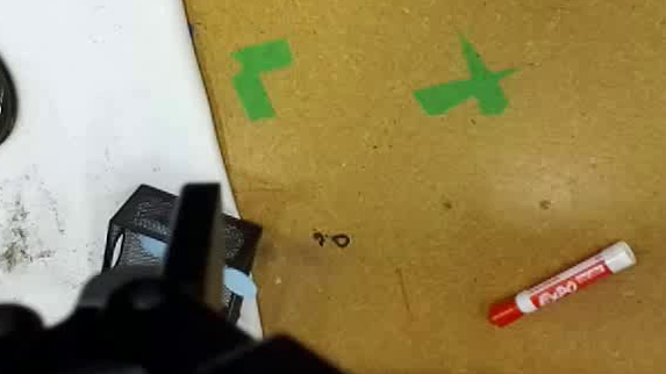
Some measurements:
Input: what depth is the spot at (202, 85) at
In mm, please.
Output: I'd say 661 millimeters.
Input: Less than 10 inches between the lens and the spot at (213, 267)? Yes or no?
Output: yes
